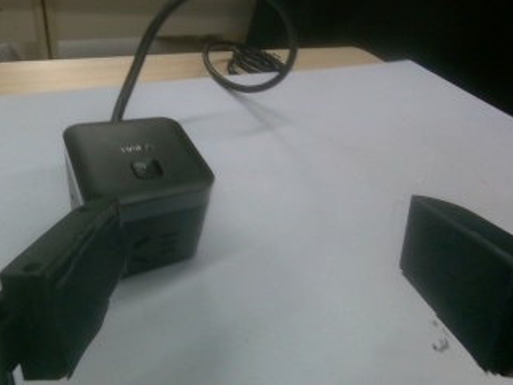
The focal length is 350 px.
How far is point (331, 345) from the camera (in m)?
0.177
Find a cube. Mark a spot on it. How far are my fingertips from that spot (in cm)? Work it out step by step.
Where the fingertips would meet: pixel (259, 215), depth ~ 11.4 cm
Cube: pixel (138, 188), depth ~ 14.8 cm
Forward = object depth - fingertip depth = 14.8 - 11.4 = 3.4 cm
Right of the fingertips ~ -4.8 cm
Down from the fingertips ~ -0.9 cm
Total distance = sqrt(forward**2 + right**2 + down**2) = sqrt(3.4**2 + (-4.8)**2 + (-0.9)**2) = 6.0 cm
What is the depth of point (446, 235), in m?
0.080
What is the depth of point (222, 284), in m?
0.189
